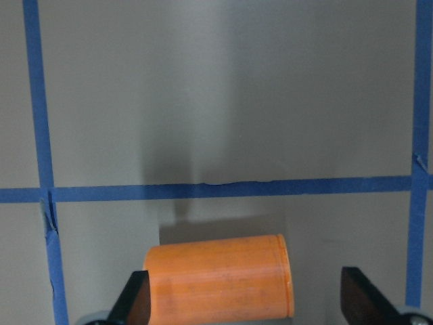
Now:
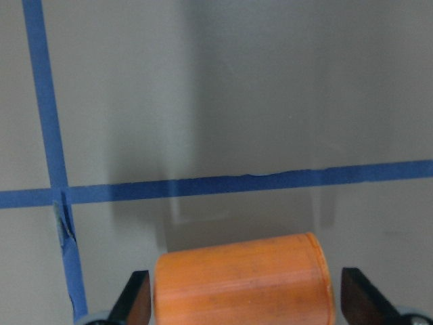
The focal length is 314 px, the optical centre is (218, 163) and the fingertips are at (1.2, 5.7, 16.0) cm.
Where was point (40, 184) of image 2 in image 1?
[30, 184]
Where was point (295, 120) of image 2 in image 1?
[244, 139]
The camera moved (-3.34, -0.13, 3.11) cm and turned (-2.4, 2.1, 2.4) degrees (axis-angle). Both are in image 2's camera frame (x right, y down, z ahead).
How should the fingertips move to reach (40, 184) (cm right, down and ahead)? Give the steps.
Match in image 1: (30, 184)
Lens distortion: small
Without the rotation = (30, 184) rotated by (2.4, -2.1, -2.4) degrees = (15, 179)
Parallax in x = 15 - 40 = -25 px
Pixels from centre = 15 - 218 = -203 px
Depth = (focal length × move right - pixels from centre × move ahead) / parallax = (314 × (-3.34) - (-203) × 3.11) / (-25) = (-1048.76 - (-631.33)) / (-25) = -417.43 / (-25) = 16.7 cm
Right of the camera = (x - centre x) × depth / focal length = (40 - 218) × 16.7 / 314 = -9.5 cm
Down from the camera = (y - centre y) × depth / focal length = (184 - 163) × 16.7 / 314 = 1.1 cm
From the fingertips = (right, down, depth) - fingertips = (-9.5, 1.1, 16.7) - (1.2, 5.7, 16.0) = (-10.7, -4.6, 0.7) cm
Would the fingertips close on that exact spot? no
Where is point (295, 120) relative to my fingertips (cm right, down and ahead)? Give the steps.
Match in image 1: (244, 139)
Lens distortion: small
Without the rotation = (244, 139) rotated by (2.4, -2.1, -2.4) degrees = (231, 125)
Parallax in x = 231 - 295 = -64 px
Pixels from centre = 231 - 218 = 13 px
Depth = (focal length × move right - pixels from centre × move ahead) / parallax = (314 × (-3.34) - 13 × 3.11) / (-64) = (-1048.76 - 40.43) / (-64) = -1089.19 / (-64) = 17.0 cm
Right of the camera = (x - centre x) × depth / focal length = (295 - 218) × 17.0 / 314 = 4.2 cm
Down from the camera = (y - centre y) × depth / focal length = (120 - 163) × 17.0 / 314 = -2.3 cm
From the fingertips = (right, down, depth) - fingertips = (4.2, -2.3, 17.0) - (1.2, 5.7, 16.0) = (3.0, -8.0, 1.0) cm
Would the fingertips close on that exact spot? no
